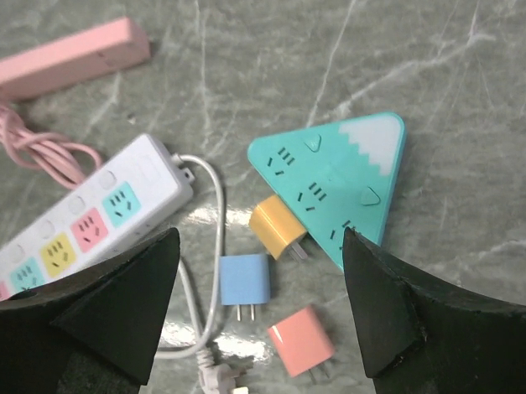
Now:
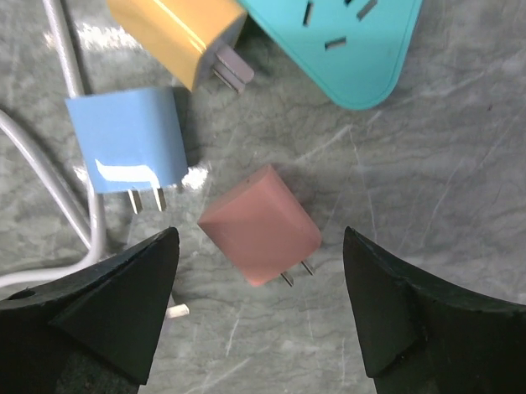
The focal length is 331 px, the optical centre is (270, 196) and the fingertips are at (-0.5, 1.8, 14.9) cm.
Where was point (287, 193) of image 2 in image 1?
[317, 320]
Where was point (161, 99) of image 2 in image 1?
[262, 260]
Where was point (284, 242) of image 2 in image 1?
[313, 347]
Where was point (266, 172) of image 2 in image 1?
[307, 305]
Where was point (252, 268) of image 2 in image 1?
[291, 363]
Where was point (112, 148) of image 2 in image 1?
[234, 282]
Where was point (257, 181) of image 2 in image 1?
[302, 309]
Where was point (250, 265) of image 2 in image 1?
[290, 360]
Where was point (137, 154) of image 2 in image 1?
[246, 286]
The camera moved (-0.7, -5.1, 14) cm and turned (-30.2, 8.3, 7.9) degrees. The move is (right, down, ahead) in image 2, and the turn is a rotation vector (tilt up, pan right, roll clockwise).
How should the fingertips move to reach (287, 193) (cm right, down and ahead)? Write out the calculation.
Match in image 1: (317, 320)
Lens distortion: small
Without the rotation = (317, 320) rotated by (30.2, -8.3, -7.9) degrees = (270, 136)
Parallax in y = 136 − 193 = -57 px
Pixels from centre = 136 − 196 = -60 px
Depth = (focal length × move down − pixels from centre × move ahead) ÷ parallax = (331 × (-5.1) − (-60) × 14) ÷ (-57) = (-1688.1 − (-840)) ÷ (-57) = -848.1 ÷ (-57) = 14.9 cm
Right of the camera = (x − centre x) × depth ÷ focal length = (287 − 270) × 14.9 ÷ 331 = 0.8 cm
Down from the camera = (y − centre y) × depth ÷ focal length = (193 − 196) × 14.9 ÷ 331 = -0.1 cm
Offset = (right, down, depth) − fingertips = (0.8, -0.1, 14.9) − (-0.5, 1.8, 14.9) = (1.3, -1.9, 0.0) cm
Between the fingers? no
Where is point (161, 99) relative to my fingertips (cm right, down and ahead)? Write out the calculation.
Match in image 1: (262, 260)
Lens distortion: small
Without the rotation = (262, 260) rotated by (30.2, -8.3, -7.9) degrees = (208, 84)
Parallax in x = 208 − 161 = 47 px
Pixels from centre = 208 − 270 = -62 px
Depth = (focal length × move right − pixels from centre × move ahead) ÷ parallax = (331 × (-0.7) − (-62) × 14) ÷ 47 = (-231.7 − (-868)) ÷ 47 = 636.3 ÷ 47 = 13.5 cm
Right of the camera = (x − centre x) × depth ÷ focal length = (161 − 270) × 13.5 ÷ 331 = -4.4 cm
Down from the camera = (y − centre y) × depth ÷ focal length = (99 − 196) × 13.5 ÷ 331 = -4.0 cm
Offset = (right, down, depth) − fingertips = (-4.4, -4.0, 13.5) − (-0.5, 1.8, 14.9) = (-3.9, -5.8, -1.4) cm
Between the fingers? no
